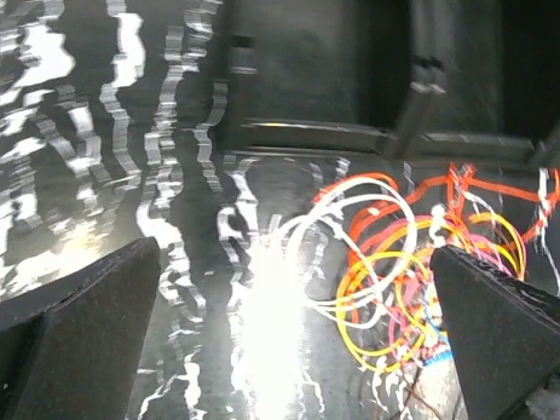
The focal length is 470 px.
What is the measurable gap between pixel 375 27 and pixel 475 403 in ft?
1.022

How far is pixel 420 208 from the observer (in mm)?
367

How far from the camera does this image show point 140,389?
32.6 cm

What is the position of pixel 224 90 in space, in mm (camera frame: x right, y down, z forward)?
(-40, -87, 340)

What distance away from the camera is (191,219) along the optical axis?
33.4 cm

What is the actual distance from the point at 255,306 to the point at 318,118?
146mm

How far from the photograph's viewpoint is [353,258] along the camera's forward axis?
0.354 meters

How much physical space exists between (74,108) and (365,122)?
0.207 m

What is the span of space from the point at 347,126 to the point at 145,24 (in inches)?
6.27

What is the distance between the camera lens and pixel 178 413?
0.330 meters

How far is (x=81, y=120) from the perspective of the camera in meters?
0.322

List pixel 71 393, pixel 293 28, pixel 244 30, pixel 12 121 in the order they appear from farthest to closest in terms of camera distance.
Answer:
pixel 293 28, pixel 12 121, pixel 244 30, pixel 71 393

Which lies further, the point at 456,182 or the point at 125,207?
the point at 456,182

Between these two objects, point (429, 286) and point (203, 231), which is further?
point (429, 286)

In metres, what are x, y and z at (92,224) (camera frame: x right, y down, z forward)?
(-0.125, 0.009, 0.322)

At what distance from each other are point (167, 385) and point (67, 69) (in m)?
0.225

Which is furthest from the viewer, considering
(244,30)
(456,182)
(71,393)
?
(456,182)

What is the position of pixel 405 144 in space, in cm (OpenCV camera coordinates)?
(8.7, -4.5, 31.9)

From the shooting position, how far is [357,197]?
1.169 ft

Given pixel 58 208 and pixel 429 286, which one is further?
pixel 429 286

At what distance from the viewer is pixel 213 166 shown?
338mm

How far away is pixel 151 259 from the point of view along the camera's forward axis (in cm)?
14.1

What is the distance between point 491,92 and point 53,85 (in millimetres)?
332
